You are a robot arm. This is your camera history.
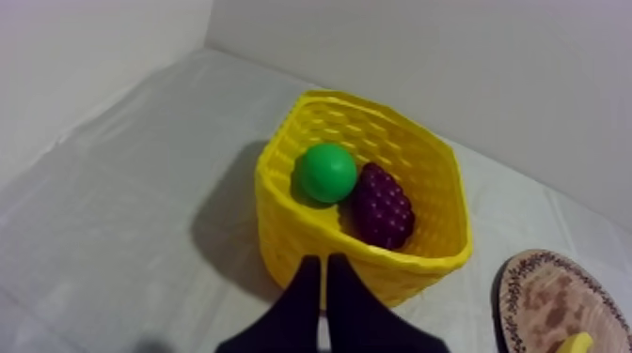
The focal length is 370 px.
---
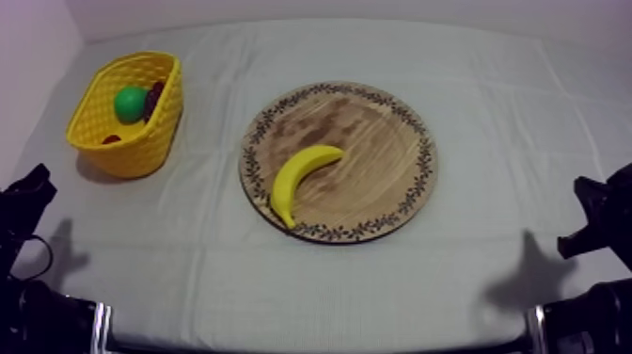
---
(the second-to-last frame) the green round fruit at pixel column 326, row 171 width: 7 cm
